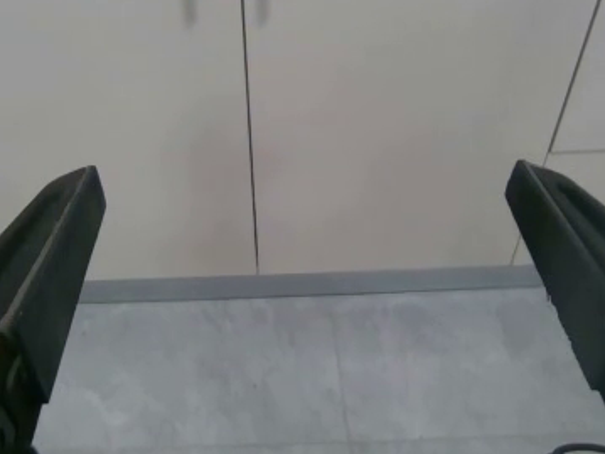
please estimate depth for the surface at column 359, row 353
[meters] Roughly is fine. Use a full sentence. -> The estimated depth of the surface at column 359, row 353 from the camera is 0.92 m.
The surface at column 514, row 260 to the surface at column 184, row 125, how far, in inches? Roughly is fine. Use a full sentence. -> As the crow flies, the surface at column 514, row 260 to the surface at column 184, row 125 is 23 in.
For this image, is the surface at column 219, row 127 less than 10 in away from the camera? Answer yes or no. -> no
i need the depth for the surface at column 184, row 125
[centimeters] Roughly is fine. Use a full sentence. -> From the viewpoint of this photo, the surface at column 184, row 125 is 70 cm away.
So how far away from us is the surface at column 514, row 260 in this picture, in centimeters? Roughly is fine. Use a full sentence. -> The estimated depth of the surface at column 514, row 260 from the camera is 93 cm.
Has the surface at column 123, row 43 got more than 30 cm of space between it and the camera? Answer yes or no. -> yes
